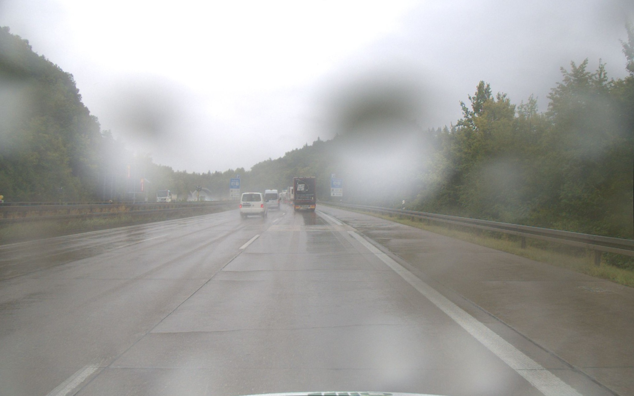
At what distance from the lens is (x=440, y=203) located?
40.0 metres

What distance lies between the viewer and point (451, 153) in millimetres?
37689

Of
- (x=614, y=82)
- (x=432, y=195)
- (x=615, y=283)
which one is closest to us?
(x=615, y=283)

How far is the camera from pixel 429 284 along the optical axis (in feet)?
31.2

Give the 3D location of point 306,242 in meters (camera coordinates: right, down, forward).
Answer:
(-1.83, 5.26, 62.11)

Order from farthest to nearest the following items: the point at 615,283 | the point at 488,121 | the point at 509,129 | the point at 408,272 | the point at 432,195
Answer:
the point at 432,195 > the point at 488,121 > the point at 509,129 > the point at 408,272 > the point at 615,283

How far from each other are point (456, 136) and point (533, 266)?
23.1 meters

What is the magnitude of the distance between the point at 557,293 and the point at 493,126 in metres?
27.6

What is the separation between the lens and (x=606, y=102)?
68.1 ft

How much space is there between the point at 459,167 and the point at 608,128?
1536 cm

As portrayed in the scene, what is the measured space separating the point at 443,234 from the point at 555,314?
15.3m

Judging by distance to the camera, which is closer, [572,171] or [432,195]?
[572,171]

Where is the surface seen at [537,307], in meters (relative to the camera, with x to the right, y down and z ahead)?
(3.08, 1.54, 7.63)

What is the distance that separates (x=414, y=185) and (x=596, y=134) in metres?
32.2

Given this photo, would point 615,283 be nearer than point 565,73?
Yes

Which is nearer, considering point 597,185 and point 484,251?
point 484,251

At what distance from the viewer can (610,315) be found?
22.9 ft

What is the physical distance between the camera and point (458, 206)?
37.3m

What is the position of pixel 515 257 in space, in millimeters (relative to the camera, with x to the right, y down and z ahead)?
(5011, 1560, 13846)

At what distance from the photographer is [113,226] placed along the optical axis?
2849 centimetres

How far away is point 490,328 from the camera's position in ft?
20.9

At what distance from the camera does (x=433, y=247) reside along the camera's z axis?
16201mm

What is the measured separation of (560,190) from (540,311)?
17.5 meters
